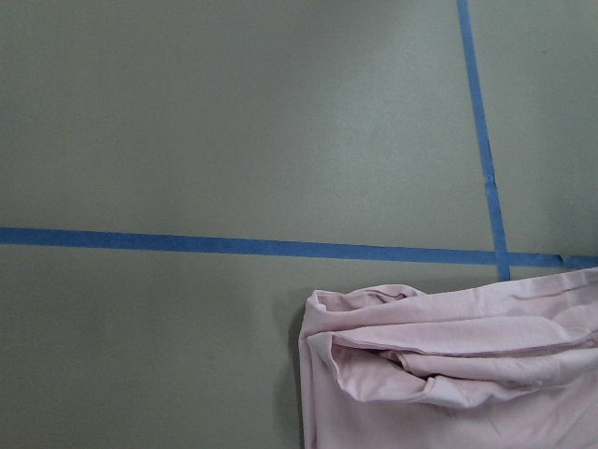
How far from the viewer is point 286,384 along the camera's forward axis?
25.8 cm

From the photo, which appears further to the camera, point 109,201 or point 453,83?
point 453,83

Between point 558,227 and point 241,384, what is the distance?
0.254m

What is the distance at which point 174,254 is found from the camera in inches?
10.46

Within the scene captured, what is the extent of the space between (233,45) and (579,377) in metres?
0.335

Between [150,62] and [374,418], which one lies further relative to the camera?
[150,62]

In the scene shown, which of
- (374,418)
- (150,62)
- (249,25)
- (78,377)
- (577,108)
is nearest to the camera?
(78,377)

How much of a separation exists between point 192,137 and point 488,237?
218mm

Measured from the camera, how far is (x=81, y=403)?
23.5 cm

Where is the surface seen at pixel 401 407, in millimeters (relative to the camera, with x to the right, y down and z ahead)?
(62, 109, 264)

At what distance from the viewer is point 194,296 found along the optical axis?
0.261m

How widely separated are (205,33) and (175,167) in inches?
4.27

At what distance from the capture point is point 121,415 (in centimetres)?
23.7

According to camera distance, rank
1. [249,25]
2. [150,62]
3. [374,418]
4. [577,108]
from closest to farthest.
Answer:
1. [374,418]
2. [150,62]
3. [249,25]
4. [577,108]

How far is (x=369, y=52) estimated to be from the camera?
0.337 metres

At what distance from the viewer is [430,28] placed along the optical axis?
35.5 cm

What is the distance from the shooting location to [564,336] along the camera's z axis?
0.295m

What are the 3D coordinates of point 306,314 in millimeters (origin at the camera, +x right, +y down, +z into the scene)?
(5, 53, 263)

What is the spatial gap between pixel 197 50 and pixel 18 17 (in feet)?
0.393

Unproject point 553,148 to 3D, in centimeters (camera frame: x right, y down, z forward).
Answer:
(20.1, -6.2, 34.4)

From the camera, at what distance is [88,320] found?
0.812 feet

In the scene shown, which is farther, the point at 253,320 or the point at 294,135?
the point at 294,135

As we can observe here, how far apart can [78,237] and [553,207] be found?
0.331 metres
